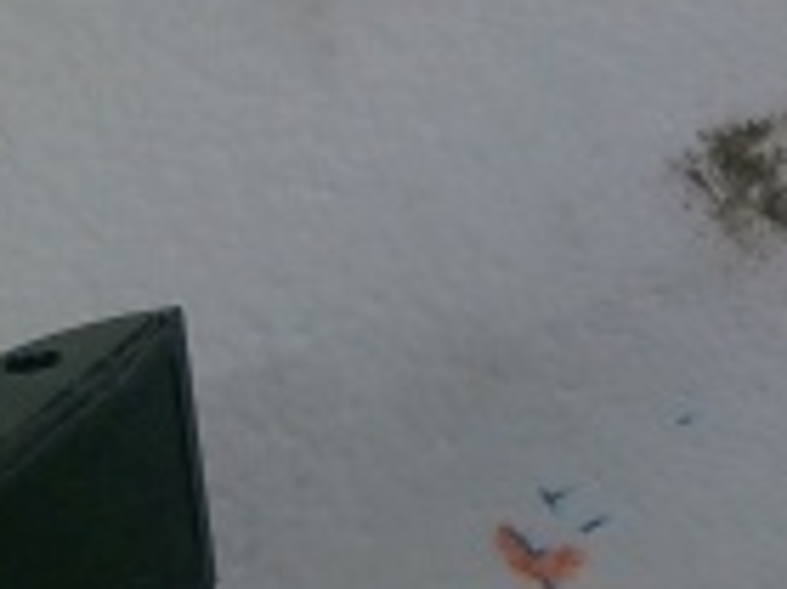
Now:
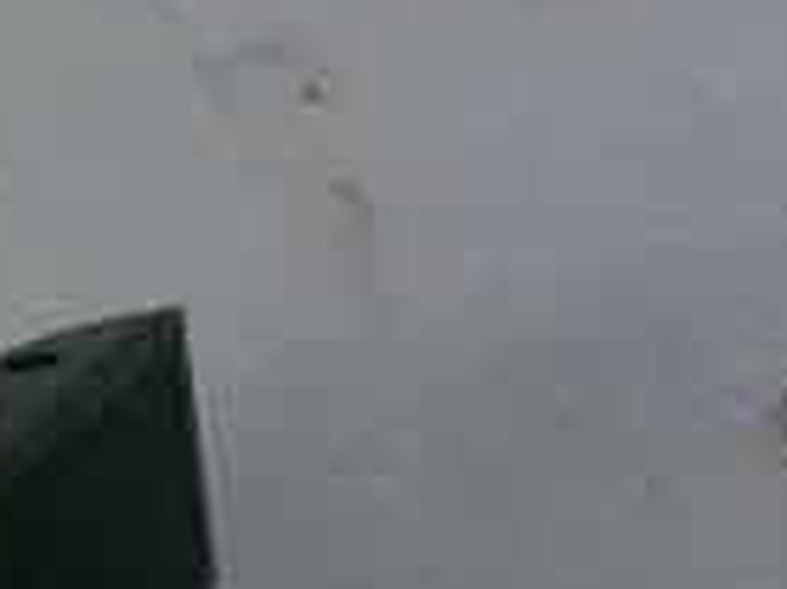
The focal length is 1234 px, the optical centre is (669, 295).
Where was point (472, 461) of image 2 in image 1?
[398, 182]
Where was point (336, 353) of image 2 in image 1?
[280, 85]
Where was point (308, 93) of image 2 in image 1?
out of view
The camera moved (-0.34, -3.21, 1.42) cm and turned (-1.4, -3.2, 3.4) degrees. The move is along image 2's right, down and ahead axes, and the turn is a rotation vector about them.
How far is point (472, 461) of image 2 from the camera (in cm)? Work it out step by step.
In image 1: (398, 182)
Lens distortion: small
Without the rotation = (398, 182) rotated by (1.4, 3.2, -3.4) degrees = (462, 167)
Parallax in y = 167 - 461 = -294 px
Pixels from centre = 167 - 295 = -128 px
Depth = (focal length · move down - pixels from centre · move ahead) / parallax = (1234 · (-3.21) - (-128) · 1.42) / (-294) = (-3961.14 - (-181.76)) / (-294) = -3779.38 / (-294) = 12.9 cm
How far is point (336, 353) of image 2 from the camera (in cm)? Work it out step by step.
In image 1: (280, 85)
Lens distortion: small
Without the rotation = (280, 85) rotated by (1.4, 3.2, -3.4) degrees = (341, 79)
Parallax in y = 79 - 353 = -274 px
Pixels from centre = 79 - 295 = -216 px
Depth = (focal length · move down - pixels from centre · move ahead) / parallax = (1234 · (-3.21) - (-216) · 1.42) / (-274) = (-3961.14 - (-306.72)) / (-274) = -3654.42 / (-274) = 13.3 cm
